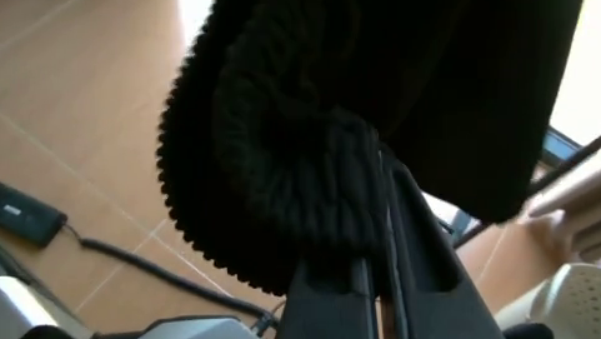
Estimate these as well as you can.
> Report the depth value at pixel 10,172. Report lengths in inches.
45.3 in
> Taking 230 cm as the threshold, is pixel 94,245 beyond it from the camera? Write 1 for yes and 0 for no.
0
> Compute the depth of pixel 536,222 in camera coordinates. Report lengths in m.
1.235 m
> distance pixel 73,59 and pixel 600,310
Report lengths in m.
1.695 m
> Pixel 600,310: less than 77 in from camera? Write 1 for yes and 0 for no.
1
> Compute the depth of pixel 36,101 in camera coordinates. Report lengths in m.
1.278 m
